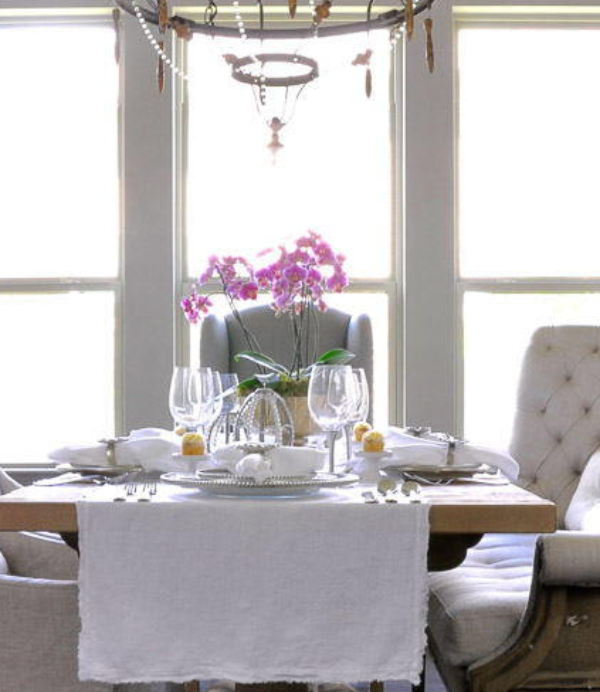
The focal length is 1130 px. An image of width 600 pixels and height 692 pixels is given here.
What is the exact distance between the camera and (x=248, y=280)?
2464 millimetres

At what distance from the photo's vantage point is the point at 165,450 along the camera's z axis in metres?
2.25

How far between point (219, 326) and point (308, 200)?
93 cm

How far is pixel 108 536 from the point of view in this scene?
173cm

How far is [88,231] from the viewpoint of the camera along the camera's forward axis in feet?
15.1

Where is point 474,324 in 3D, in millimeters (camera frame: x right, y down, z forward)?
(702, -87, 4572)

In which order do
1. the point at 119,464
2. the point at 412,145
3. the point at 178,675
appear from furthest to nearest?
the point at 412,145 → the point at 119,464 → the point at 178,675

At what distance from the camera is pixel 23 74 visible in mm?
4675

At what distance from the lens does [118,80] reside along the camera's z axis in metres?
4.60

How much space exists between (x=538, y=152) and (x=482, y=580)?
2738 millimetres

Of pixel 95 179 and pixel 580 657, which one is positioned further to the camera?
pixel 95 179

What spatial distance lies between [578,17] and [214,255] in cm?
280

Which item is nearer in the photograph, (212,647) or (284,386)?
(212,647)

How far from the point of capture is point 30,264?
4.63m

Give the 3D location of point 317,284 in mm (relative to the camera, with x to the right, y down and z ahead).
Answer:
(37, -134, 2488)

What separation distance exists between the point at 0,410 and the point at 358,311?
150 centimetres

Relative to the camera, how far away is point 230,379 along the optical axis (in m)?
2.69

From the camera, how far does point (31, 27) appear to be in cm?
466

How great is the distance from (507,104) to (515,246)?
1.89 feet

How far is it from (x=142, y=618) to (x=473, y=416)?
298 centimetres

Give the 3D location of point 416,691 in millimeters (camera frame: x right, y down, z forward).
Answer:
(328, 973, 3150)

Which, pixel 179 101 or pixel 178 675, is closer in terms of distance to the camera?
pixel 178 675

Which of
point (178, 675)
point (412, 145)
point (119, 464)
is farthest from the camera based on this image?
point (412, 145)
